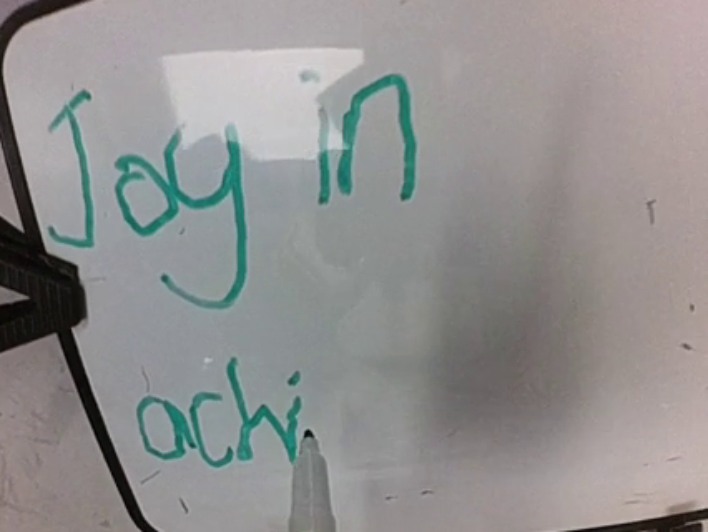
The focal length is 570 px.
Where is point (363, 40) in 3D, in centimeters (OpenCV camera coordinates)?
(0.3, -5.8, 14.0)

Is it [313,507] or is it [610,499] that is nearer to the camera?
[313,507]

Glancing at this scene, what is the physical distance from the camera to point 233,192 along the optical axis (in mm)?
158

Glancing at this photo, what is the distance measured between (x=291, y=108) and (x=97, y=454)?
22.4cm

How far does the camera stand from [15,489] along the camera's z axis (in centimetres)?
26.3

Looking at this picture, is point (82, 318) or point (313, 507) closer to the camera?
point (313, 507)

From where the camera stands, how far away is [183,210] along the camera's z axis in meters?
0.161

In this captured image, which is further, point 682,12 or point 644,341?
point 644,341

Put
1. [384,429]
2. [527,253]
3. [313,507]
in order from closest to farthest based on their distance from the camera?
[313,507] → [527,253] → [384,429]

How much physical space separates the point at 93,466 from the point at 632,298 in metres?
0.265

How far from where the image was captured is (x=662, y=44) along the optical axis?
0.436 ft

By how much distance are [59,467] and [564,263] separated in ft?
0.891

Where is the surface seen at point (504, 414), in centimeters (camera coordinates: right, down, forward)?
(5.0, 4.8, 17.8)

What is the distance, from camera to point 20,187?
0.160m

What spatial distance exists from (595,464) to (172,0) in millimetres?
200

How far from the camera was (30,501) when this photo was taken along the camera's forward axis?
10.15 inches

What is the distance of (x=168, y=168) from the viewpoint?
15.6cm

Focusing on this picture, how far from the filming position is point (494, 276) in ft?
0.530

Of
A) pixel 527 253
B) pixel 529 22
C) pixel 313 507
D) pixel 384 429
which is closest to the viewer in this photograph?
pixel 313 507

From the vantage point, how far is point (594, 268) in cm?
15.8

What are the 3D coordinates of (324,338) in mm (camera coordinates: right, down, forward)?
(-9, 22, 173)

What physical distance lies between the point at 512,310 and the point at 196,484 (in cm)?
13.2

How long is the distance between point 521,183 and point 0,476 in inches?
12.23
